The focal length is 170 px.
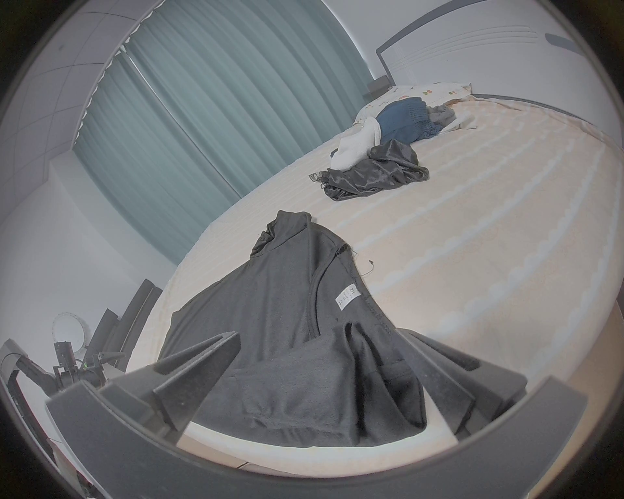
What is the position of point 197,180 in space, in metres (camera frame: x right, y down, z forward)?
(-1.216, -0.733, 1.507)

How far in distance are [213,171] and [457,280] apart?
1954 millimetres

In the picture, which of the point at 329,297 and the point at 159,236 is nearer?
the point at 329,297

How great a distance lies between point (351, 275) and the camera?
218mm

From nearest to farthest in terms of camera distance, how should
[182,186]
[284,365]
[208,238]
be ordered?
[284,365] → [208,238] → [182,186]

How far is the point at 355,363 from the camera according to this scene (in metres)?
0.14

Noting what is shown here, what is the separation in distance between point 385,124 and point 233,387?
60.1 cm

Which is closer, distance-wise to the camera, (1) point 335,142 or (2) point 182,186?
(1) point 335,142

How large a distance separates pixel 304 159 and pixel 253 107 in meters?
0.83

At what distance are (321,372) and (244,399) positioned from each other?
0.401ft

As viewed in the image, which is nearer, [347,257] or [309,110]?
[347,257]

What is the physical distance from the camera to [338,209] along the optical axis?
13.78 inches

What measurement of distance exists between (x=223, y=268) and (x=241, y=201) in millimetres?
937

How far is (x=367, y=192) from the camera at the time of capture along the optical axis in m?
0.32

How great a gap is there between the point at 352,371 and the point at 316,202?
1.258 feet

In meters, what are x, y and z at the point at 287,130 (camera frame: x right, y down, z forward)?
(-0.223, -1.089, 1.335)

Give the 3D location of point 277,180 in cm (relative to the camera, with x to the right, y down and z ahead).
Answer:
(-22.0, -43.7, 101.0)

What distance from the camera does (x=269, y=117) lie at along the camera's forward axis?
1.24m

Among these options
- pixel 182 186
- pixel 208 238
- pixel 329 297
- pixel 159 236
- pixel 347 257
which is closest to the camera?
pixel 329 297

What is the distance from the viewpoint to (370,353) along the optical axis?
0.14 meters

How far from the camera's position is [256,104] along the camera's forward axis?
1.16 meters

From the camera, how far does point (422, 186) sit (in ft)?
0.84

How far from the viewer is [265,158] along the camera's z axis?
147.5 centimetres
